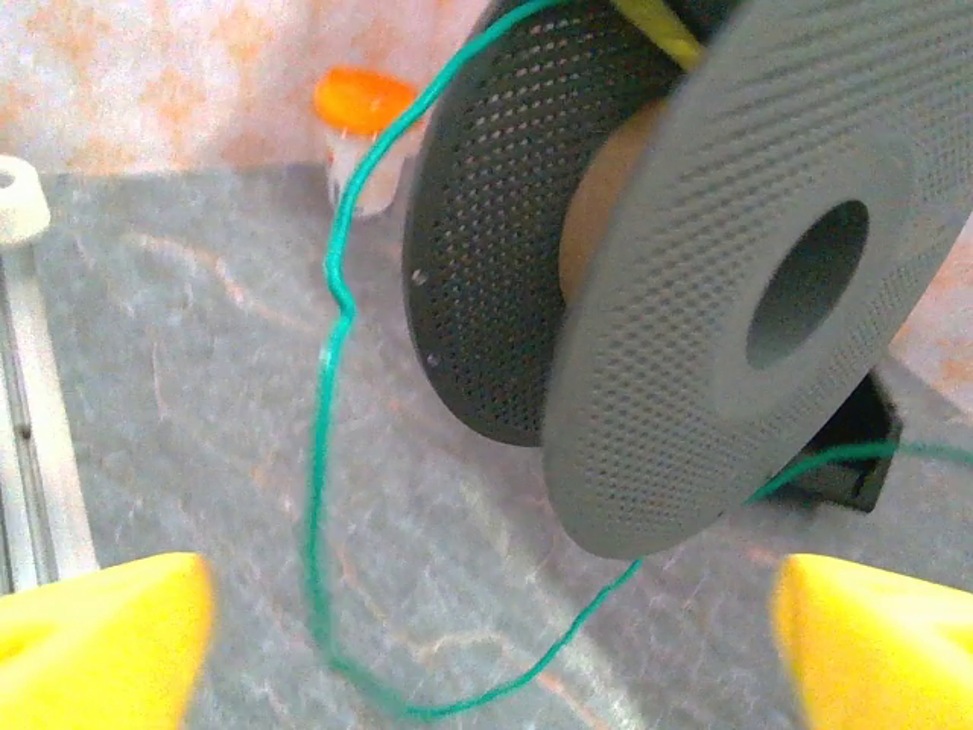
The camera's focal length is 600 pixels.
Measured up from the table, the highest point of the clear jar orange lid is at 4.5 in.
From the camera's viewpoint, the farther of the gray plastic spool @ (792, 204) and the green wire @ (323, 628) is the green wire.
